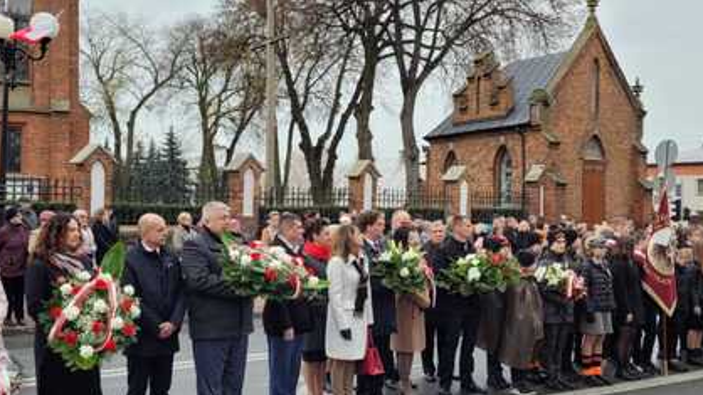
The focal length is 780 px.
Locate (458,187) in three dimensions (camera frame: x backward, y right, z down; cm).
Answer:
(-2776, 380, -36)

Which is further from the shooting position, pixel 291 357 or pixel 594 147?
pixel 594 147

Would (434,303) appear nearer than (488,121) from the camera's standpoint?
Yes

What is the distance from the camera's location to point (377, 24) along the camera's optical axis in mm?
32846

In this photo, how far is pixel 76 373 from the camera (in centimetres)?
557

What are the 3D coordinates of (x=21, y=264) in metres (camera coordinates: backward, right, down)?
(-12.06, -5.12, 1.04)

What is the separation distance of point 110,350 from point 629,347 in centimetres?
702

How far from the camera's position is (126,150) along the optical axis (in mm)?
56840

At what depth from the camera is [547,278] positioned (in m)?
8.94

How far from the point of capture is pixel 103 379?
29.7 feet

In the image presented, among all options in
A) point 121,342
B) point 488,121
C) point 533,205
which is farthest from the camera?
point 488,121

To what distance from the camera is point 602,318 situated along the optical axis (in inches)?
369

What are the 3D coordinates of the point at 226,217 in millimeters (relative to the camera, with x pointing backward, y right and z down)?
(-6683, -1074, 174)

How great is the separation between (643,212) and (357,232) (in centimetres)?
3325

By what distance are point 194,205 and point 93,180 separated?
9.19ft

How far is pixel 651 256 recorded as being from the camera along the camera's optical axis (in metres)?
10.2

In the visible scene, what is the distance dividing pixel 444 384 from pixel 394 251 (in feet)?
5.71

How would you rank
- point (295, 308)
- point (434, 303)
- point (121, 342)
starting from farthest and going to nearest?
point (434, 303) > point (295, 308) > point (121, 342)

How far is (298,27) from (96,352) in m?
27.3

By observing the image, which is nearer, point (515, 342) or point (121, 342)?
point (121, 342)

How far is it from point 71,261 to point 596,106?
34066 mm

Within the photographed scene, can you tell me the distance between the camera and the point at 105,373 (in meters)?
9.37

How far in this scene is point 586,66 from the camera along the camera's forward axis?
3631 centimetres
